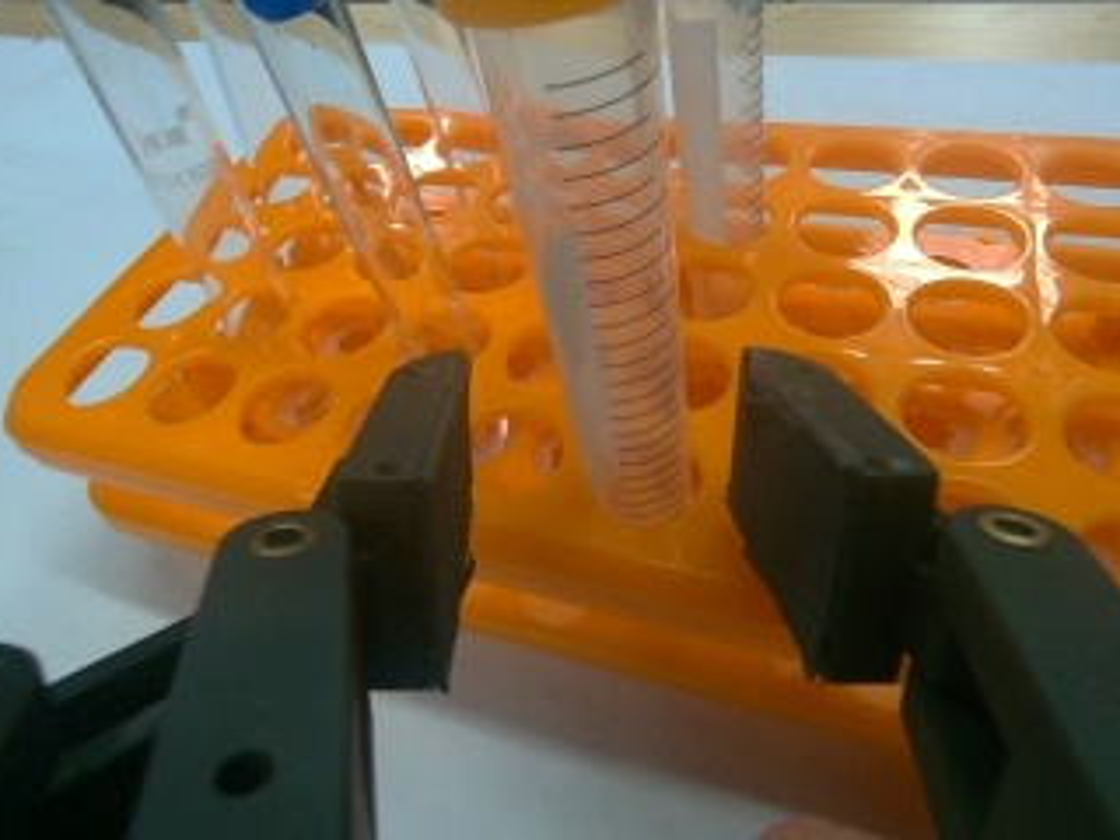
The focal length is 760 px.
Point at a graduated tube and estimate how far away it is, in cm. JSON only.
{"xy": [187, 134], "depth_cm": 12.4}
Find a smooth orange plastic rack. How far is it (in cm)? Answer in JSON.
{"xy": [1030, 281], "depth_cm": 13.4}
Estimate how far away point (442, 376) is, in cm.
9.6
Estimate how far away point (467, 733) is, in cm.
14.3
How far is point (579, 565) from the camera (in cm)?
11.3
